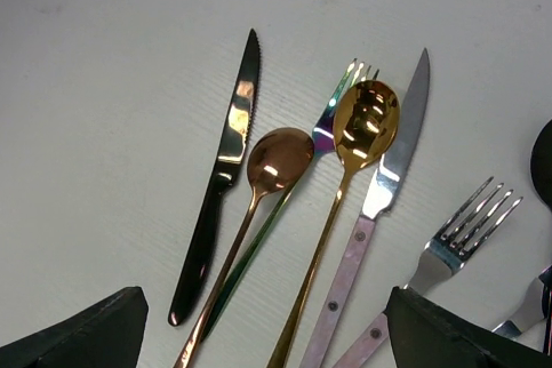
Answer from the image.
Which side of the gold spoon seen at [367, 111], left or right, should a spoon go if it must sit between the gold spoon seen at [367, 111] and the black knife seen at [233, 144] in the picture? Left
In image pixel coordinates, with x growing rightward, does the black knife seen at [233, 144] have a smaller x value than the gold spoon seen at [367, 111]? Yes
